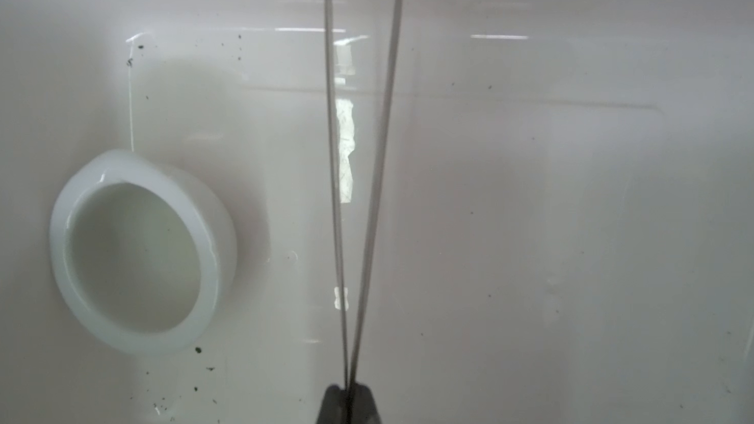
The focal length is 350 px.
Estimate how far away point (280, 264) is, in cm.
15.5
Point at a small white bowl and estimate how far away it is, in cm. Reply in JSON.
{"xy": [157, 251], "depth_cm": 15.9}
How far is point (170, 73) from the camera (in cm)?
14.4
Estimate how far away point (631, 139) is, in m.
0.13
